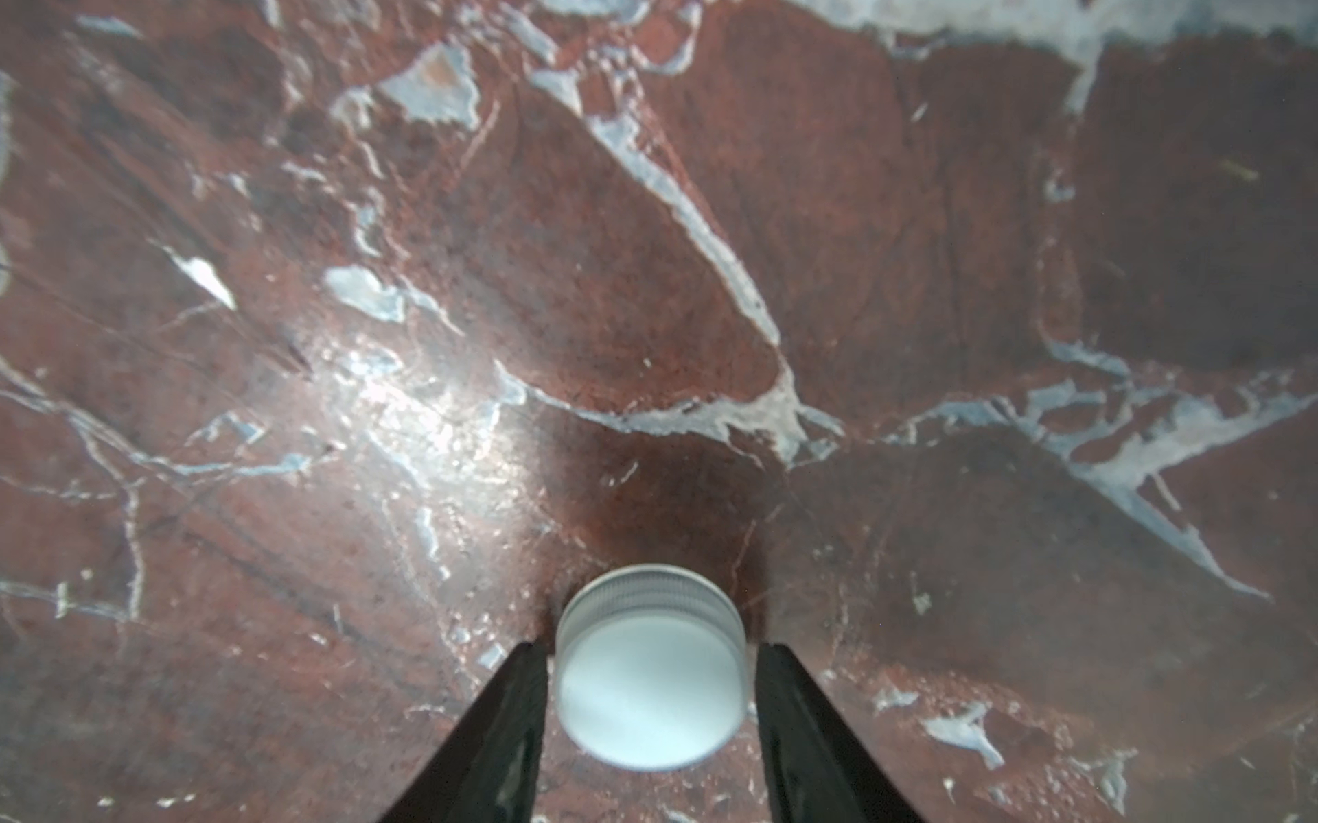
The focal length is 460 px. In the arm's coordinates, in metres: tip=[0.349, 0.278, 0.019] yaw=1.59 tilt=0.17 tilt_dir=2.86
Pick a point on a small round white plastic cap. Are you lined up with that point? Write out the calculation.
Small round white plastic cap: at (652, 673)
Where the gripper would land: (650, 668)
Offset right in the picture ≈ -0.001 m
Offset up in the picture ≈ 0.006 m
Picture right, in the arm's axes = (cos(yaw), sin(yaw)) = (cos(1.59), sin(1.59)) = (-0.019, 1.000)
Picture up, in the arm's axes = (-sin(yaw), cos(yaw)) = (-1.000, -0.019)
Move = offset right × picture right + offset up × picture up = -0.001 × (-0.019, 1.000) + 0.006 × (-1.000, -0.019) = (-0.006, -0.001) m
Goal = tip + move = (0.349, 0.278) + (-0.006, -0.001) = (0.343, 0.277) m
Distance to move = √((-0.006)² + (-0.001)²) = 0.006 m
Lined up (within 0.02 m)? 0.006 < 0.02, so yes
